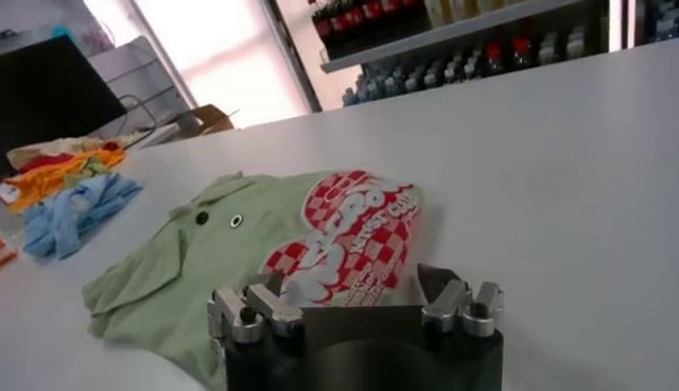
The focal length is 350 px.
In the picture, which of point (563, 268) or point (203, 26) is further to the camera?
point (203, 26)

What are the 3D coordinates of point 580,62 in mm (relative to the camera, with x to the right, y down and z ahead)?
(263, -152, 386)

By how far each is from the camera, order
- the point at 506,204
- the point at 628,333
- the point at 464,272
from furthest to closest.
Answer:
the point at 506,204 > the point at 464,272 > the point at 628,333

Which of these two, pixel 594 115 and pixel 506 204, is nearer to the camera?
pixel 506 204

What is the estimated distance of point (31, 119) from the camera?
1232 mm

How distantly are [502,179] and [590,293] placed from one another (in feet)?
0.394

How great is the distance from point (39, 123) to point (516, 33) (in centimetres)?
166.0

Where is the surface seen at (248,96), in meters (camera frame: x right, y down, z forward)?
(-0.710, -0.773, 2.633)

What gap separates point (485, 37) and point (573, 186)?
1177 millimetres

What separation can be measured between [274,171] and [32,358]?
1.081 feet

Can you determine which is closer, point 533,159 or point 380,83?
point 533,159

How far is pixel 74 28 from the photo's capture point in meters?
2.736

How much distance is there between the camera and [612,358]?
0.155 m

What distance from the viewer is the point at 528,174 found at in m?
0.275

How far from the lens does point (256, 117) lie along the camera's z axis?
9.001 ft

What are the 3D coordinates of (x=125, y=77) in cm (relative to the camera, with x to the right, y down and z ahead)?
(-170.4, -95.6, 273.2)

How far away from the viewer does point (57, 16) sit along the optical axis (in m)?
2.663

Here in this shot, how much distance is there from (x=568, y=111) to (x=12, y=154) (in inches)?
59.57

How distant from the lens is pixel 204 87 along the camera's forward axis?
283.3 centimetres

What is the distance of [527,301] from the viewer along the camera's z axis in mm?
192

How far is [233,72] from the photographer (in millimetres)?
2561

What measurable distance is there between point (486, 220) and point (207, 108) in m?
2.910

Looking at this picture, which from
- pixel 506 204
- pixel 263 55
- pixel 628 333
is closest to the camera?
pixel 628 333
